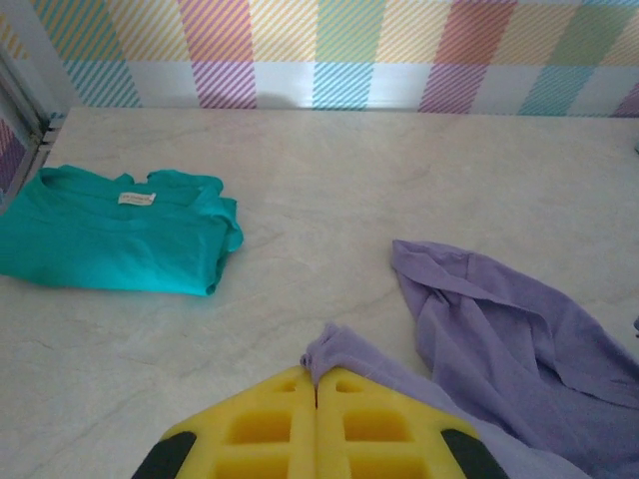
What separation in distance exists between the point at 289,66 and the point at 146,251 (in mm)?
336

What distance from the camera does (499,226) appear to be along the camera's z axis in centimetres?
51.0

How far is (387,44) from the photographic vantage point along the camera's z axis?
545 millimetres

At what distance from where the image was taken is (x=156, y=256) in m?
0.40

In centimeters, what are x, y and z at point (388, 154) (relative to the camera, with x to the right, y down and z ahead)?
(10.9, -12.7, 57.2)

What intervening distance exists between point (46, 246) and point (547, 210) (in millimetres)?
610

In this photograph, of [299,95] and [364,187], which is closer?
[364,187]

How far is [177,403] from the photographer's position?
1.211 feet

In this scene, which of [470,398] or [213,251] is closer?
[470,398]

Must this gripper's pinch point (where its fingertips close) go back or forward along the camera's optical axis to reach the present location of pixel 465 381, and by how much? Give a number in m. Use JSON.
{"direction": "forward", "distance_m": 0.255}

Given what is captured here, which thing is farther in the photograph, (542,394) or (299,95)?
(299,95)

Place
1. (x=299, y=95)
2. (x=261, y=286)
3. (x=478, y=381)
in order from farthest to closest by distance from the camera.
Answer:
(x=299, y=95) → (x=261, y=286) → (x=478, y=381)

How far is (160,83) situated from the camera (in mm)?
568

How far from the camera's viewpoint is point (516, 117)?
25.18 inches

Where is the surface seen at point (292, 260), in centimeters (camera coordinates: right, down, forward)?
(-2.6, 2.4, 46.3)

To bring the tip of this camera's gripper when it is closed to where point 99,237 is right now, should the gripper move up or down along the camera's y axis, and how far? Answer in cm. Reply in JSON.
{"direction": "up", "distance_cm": 3.9}

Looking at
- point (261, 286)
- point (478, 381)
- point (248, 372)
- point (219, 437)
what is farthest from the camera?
point (261, 286)

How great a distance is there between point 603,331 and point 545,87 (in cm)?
40.2

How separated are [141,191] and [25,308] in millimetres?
173

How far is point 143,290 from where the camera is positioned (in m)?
0.43

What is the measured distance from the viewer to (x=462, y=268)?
460mm

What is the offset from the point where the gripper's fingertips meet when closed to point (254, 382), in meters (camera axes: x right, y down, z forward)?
(-0.059, 0.104, 0.291)

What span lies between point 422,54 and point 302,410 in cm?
59.6

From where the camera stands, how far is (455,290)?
420mm

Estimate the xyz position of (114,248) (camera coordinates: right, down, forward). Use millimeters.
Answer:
(-206, 8, 403)

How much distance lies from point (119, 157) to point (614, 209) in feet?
2.26

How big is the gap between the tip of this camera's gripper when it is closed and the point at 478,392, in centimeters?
30.3
